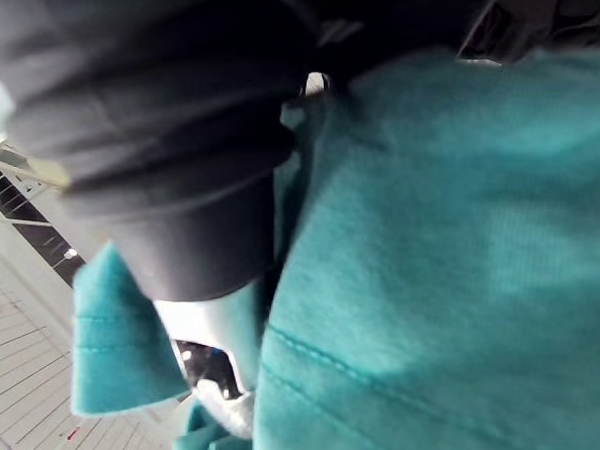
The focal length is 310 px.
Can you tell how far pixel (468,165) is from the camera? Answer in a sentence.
I'd estimate 54 millimetres.
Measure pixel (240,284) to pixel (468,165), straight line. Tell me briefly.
Close to 48 millimetres.
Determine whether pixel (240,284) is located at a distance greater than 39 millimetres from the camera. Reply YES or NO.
YES
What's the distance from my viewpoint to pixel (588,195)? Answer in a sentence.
I'd say 48 millimetres.
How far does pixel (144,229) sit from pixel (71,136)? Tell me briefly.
Roughly 18 millimetres in a straight line.
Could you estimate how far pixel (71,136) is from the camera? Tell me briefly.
47 millimetres from the camera.
